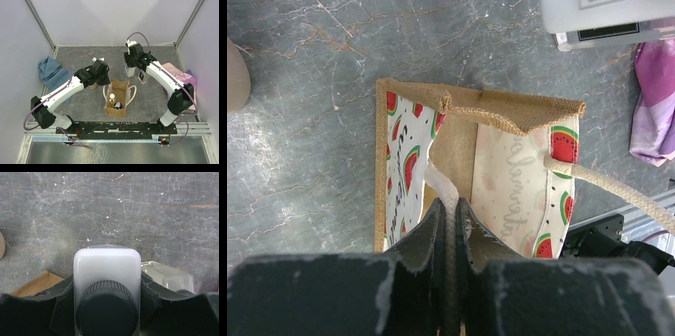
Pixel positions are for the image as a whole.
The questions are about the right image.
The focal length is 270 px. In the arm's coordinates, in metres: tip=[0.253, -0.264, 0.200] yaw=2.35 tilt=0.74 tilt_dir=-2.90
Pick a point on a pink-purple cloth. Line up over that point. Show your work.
Pink-purple cloth: at (654, 98)
Going straight down, the gripper lands at: (393, 154)
Offset right in the image ≈ 0.411 m
Offset up in the image ≈ 0.051 m
Image right, in the arm's axes = (cos(yaw), sin(yaw)) = (cos(2.35), sin(2.35)) = (-0.703, 0.711)
Image up, in the arm's axes = (-sin(yaw), cos(yaw)) = (-0.711, -0.703)
Move = offset right * image right + offset up * image up = 0.411 * (-0.703, 0.711) + 0.051 * (-0.711, -0.703) = (-0.325, 0.256) m
Goal = tip + move = (0.253, -0.264) + (-0.325, 0.256) = (-0.072, -0.008) m
Length of the move = sqrt((-0.325)^2 + 0.256^2) = 0.414 m
Already lined up (within 0.02 m)? 0.414 >= 0.02, so no
